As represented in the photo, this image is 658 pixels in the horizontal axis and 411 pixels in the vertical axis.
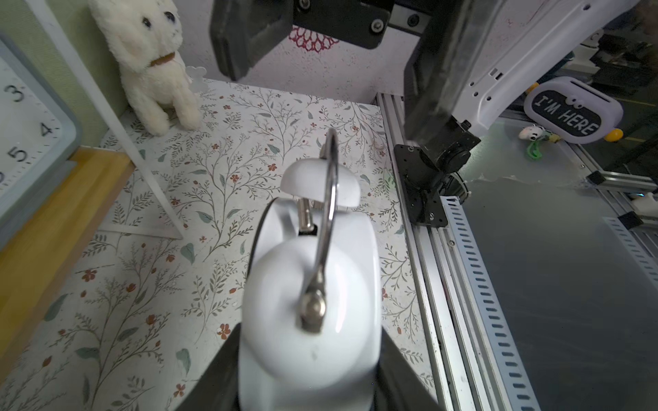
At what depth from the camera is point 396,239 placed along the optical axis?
0.41 m

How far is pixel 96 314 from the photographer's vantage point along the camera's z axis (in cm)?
28.5

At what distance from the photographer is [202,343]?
11.22 inches

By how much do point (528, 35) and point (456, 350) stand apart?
398 mm

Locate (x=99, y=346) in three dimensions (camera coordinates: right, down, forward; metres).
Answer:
(-0.250, 0.158, 0.269)

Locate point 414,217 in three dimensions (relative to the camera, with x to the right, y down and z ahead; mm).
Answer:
(185, 25, 421)

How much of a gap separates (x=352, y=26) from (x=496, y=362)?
0.43 metres

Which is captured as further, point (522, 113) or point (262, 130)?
point (522, 113)

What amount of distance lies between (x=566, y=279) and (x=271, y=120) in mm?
638

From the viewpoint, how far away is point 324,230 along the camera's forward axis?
6.6 centimetres

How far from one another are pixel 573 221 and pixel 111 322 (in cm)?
83.4

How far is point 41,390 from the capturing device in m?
0.24

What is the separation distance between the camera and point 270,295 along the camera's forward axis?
62 mm

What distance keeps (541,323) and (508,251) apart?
112 mm

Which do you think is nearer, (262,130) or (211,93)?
(262,130)

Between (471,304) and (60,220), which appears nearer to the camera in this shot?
(60,220)

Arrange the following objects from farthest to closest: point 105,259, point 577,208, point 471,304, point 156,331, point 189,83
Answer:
point 577,208
point 189,83
point 471,304
point 105,259
point 156,331

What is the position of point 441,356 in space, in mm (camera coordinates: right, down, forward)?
(179, 200, 319)

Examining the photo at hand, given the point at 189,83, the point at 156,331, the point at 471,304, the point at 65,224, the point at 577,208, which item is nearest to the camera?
the point at 65,224

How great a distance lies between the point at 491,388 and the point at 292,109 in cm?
58.9

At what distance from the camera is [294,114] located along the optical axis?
21.90 inches

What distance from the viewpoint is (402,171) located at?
481 millimetres

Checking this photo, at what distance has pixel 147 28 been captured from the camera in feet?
1.13
